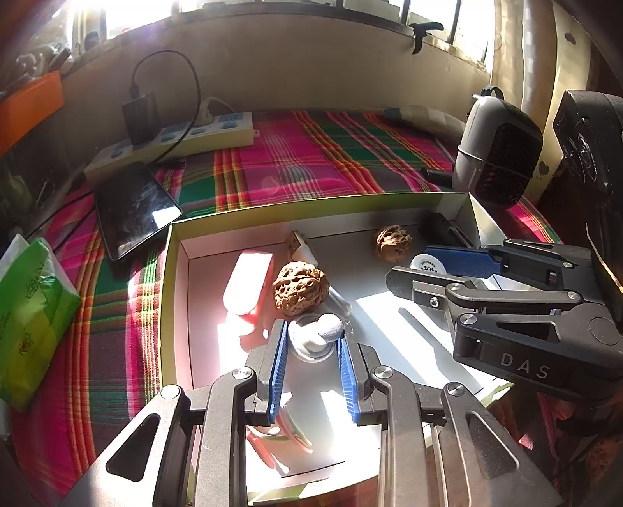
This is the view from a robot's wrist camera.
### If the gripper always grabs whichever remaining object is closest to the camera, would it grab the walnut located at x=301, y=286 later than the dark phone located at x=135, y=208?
No.

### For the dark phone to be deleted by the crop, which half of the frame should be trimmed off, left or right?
Left.

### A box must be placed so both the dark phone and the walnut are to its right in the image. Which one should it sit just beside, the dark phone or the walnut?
The dark phone.

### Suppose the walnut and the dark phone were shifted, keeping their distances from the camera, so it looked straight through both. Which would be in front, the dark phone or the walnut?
The walnut.

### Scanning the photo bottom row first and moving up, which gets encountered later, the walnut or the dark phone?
The dark phone.

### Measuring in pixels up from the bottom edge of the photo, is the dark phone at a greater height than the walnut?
Yes.

